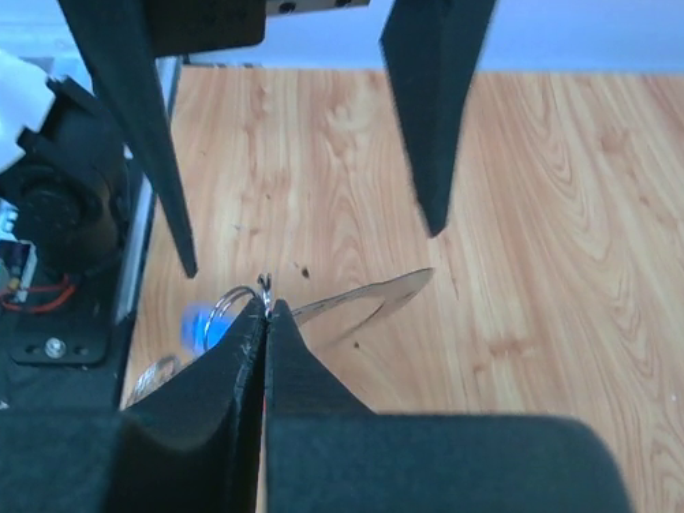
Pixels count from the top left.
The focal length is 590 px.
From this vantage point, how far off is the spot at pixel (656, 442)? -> That's 16.8 in.
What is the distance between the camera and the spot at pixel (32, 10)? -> Approximately 24.0 in.
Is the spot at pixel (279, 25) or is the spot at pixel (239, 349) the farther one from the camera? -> The farther one is the spot at pixel (279, 25).
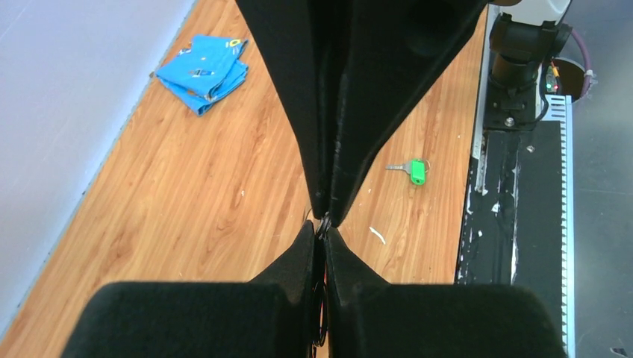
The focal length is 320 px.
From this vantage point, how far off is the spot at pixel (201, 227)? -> That's 21.8 in.
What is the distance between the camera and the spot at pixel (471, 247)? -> Approximately 17.1 in.
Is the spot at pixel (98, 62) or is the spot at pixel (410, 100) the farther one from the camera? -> The farther one is the spot at pixel (98, 62).
